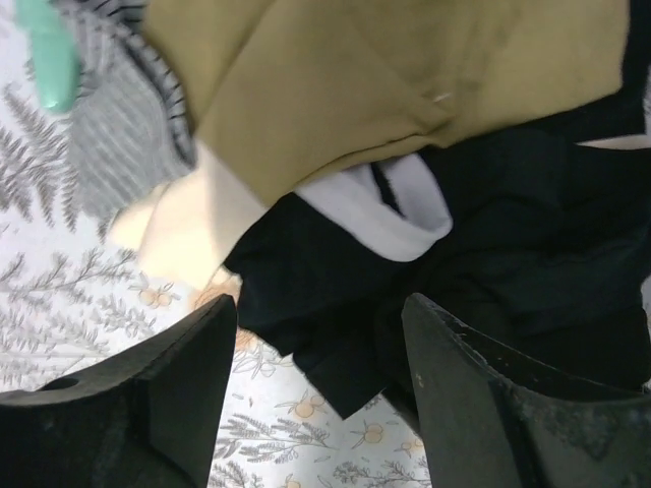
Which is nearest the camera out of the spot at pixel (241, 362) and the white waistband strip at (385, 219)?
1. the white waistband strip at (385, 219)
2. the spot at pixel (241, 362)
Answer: 1
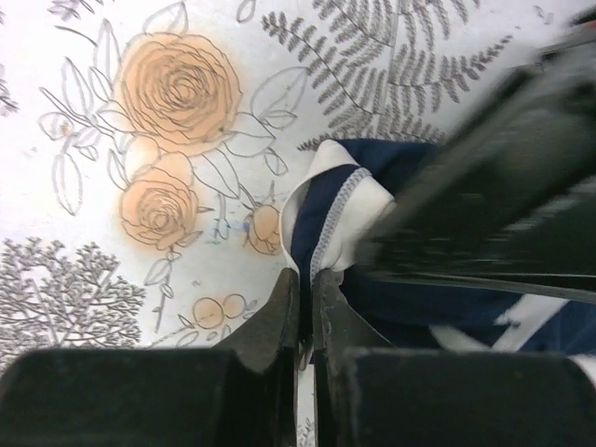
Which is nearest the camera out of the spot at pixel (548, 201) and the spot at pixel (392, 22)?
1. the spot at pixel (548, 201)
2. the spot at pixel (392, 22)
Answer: 1
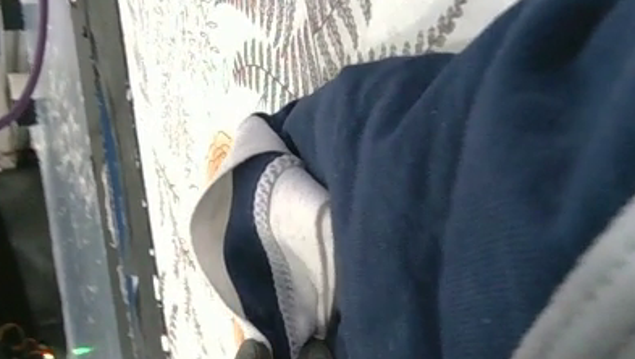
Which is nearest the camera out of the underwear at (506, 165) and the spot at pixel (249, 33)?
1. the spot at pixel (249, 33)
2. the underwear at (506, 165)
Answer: 2
